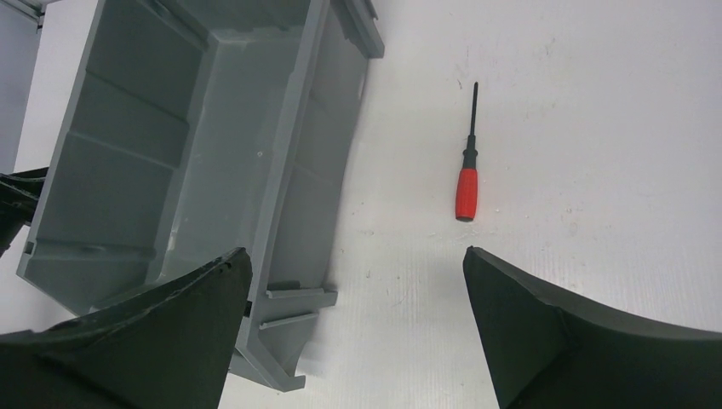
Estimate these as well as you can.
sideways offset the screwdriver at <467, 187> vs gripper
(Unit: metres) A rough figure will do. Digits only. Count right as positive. 0.12
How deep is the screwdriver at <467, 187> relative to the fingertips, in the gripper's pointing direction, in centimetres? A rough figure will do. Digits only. 19
